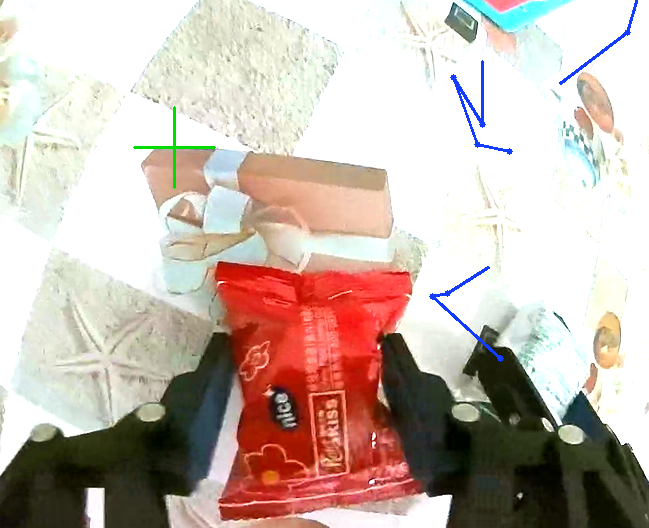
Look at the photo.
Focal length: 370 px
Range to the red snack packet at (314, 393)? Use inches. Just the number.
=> 3.9
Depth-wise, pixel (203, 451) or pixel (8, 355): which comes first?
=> pixel (203, 451)
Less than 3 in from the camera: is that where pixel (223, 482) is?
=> No
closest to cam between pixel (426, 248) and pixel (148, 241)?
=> pixel (148, 241)
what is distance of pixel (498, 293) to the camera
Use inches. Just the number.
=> 6.6
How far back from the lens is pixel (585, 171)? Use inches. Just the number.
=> 7.7
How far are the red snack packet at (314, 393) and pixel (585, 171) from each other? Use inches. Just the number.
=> 8.7
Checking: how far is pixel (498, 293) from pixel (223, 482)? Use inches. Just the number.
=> 5.9
